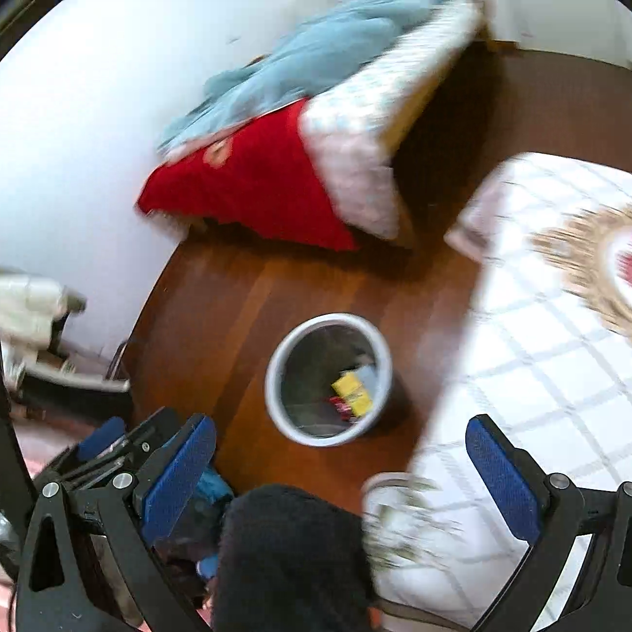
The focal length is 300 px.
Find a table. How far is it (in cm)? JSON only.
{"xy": [561, 389], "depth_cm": 20.6}
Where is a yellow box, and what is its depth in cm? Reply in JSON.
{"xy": [352, 389], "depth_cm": 67.0}
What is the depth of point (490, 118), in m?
0.93
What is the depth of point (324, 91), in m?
0.58
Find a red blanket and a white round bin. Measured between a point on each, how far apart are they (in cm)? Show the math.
Red blanket: pixel (265, 190), depth ≈ 77.9 cm
White round bin: pixel (277, 360), depth ≈ 57.7 cm
Gap in the image plane ≈ 47.0 cm
Depth gap = 77.9 - 57.7 = 20.2 cm
Total distance = √(gap in the image plane² + depth gap²) = √(47.0² + 20.2²) = 51.2 cm
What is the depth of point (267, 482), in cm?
77.9
